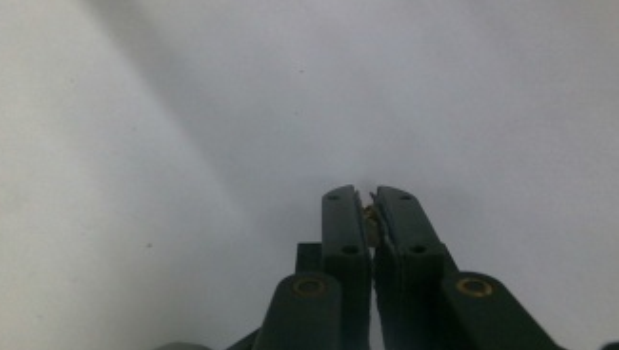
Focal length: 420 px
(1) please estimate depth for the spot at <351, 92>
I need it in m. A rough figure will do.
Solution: 0.11 meters
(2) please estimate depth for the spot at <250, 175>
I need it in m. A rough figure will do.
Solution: 0.12 meters
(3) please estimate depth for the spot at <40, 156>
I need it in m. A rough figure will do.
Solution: 0.13 meters
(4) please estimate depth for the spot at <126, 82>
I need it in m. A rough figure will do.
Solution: 0.12 meters
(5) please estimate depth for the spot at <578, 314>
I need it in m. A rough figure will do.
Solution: 0.11 meters
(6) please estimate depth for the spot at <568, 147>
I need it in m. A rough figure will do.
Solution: 0.11 meters
